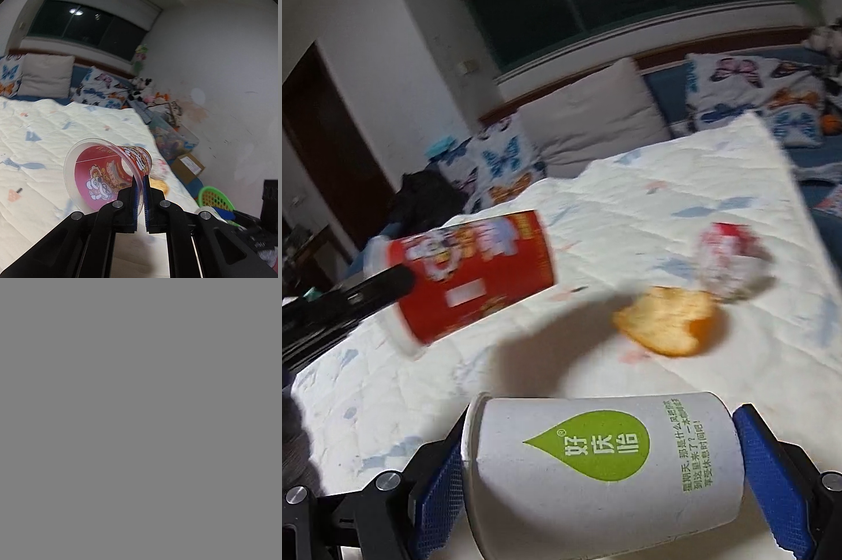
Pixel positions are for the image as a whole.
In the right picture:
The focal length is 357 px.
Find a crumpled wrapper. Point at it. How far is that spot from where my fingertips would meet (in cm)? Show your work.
Where the fingertips would meet: at (614, 410), depth ≈ 12.9 cm
Crumpled wrapper: at (726, 261), depth ≈ 23.3 cm
Ahead = object depth - fingertip depth = 23.3 - 12.9 = 10.4 cm
Right of the fingertips ≈ 7.8 cm
Down from the fingertips ≈ -7.1 cm
Total distance = √(ahead² + right² + down²) = √(10.4² + 7.8² + (-7.1)²) = 14.8 cm
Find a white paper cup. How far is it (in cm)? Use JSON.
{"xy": [602, 471], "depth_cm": 9.1}
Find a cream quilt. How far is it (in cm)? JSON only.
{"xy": [666, 183], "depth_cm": 42.9}
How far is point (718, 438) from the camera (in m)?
0.102
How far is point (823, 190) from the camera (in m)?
0.809
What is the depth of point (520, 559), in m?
0.083
